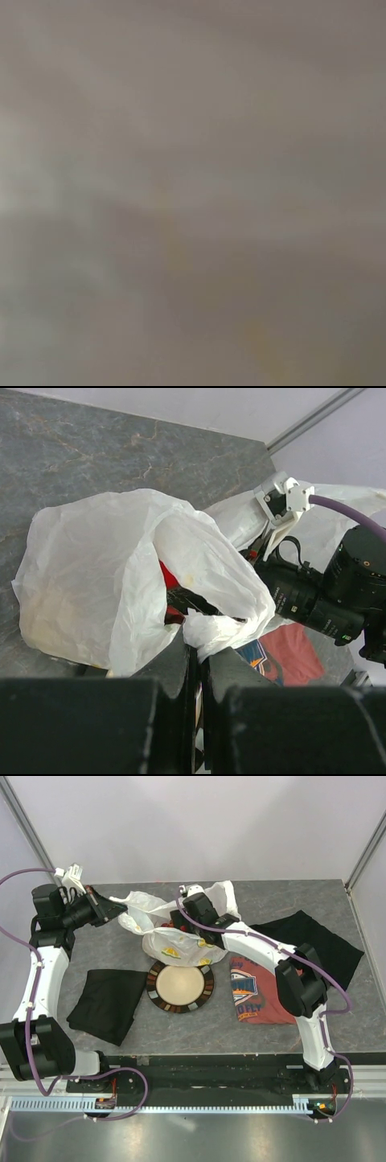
**Between the spot at pixel column 212, row 570 and the spot at pixel column 199, row 406, what's closest to the camera?
A) the spot at pixel column 199, row 406 B) the spot at pixel column 212, row 570**
B

**Estimate the true distance between the spot at pixel column 375, row 476 and the spot at pixel column 212, row 570.
A) 146 centimetres B) 47 centimetres C) 83 centimetres**
C

**How far back from the lens is the spot at pixel column 201, row 445?
A) 71 centimetres B) 145 centimetres C) 101 centimetres D) 207 centimetres**
A

**Looking at this photo, is the spot at pixel column 375, row 476 or the spot at pixel column 3, row 604 farther from where the picture was taken?
A) the spot at pixel column 375, row 476 B) the spot at pixel column 3, row 604**
A

